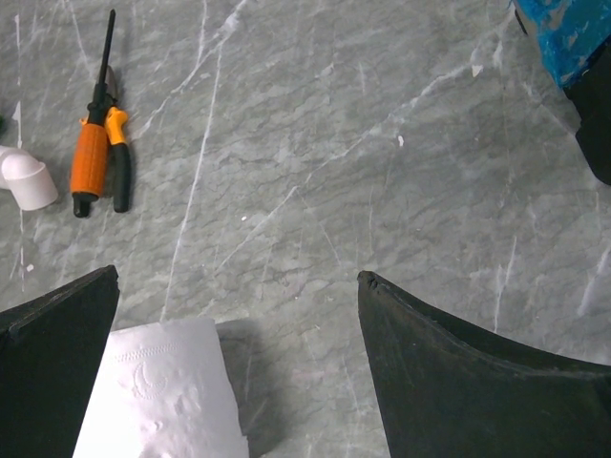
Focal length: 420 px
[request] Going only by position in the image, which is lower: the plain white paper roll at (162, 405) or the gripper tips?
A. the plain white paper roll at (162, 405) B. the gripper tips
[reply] A
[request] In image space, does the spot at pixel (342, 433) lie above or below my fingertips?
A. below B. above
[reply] A
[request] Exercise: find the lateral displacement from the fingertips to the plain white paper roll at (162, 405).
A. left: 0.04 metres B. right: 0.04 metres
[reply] A
